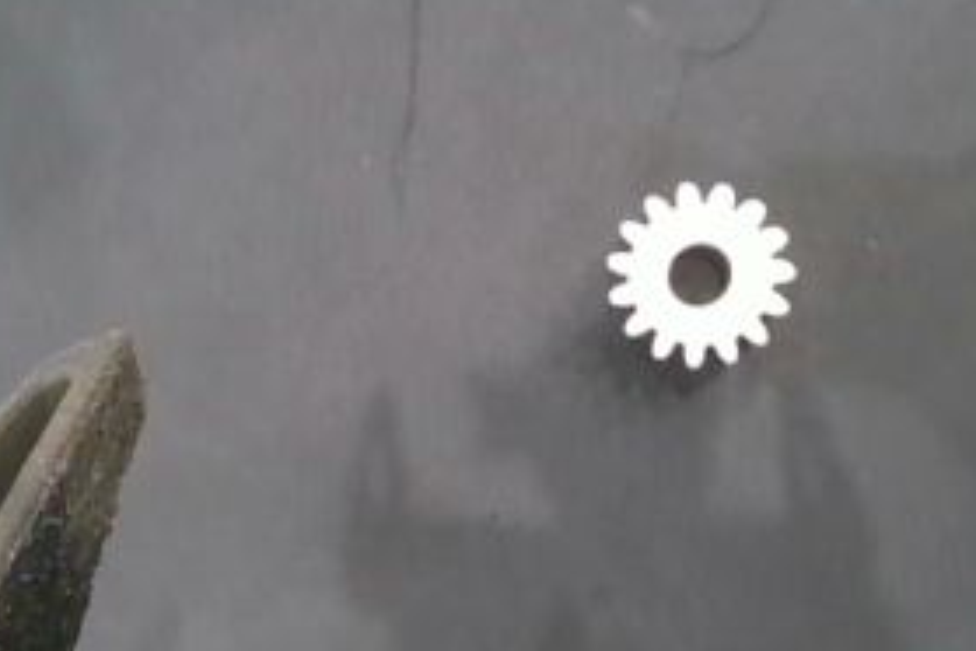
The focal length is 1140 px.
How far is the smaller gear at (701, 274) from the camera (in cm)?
25.6
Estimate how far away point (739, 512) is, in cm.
28.6
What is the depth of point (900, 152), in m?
0.27
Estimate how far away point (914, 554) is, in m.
0.28
